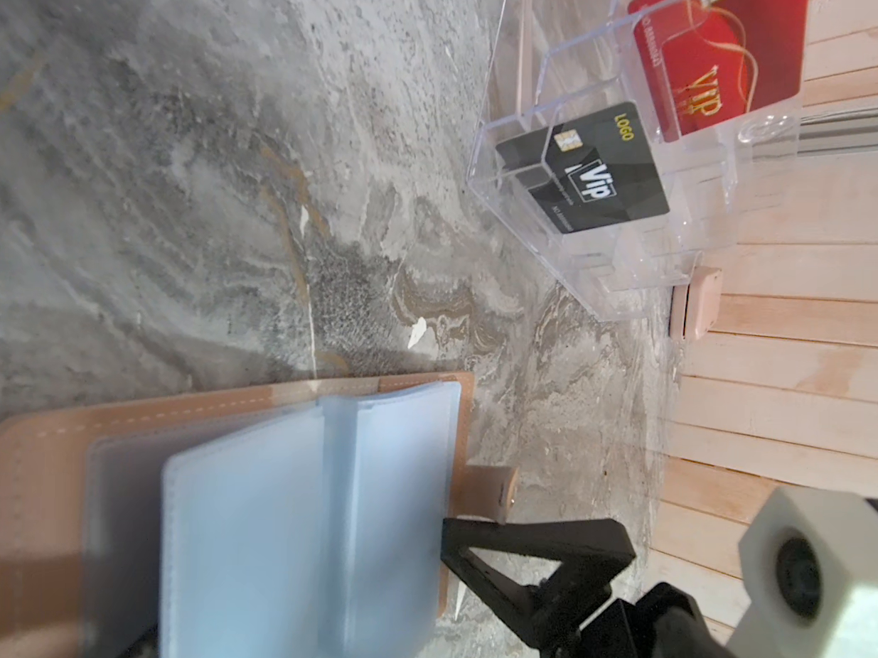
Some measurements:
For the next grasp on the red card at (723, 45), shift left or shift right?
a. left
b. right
b.
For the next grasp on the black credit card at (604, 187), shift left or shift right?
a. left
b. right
b.
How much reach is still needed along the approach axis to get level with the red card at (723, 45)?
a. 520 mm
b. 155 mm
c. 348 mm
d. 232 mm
b.
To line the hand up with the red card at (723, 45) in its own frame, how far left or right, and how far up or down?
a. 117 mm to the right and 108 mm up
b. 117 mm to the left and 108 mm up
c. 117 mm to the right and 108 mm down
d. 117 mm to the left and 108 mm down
a.
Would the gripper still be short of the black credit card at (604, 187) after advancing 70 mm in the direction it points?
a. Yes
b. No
a.
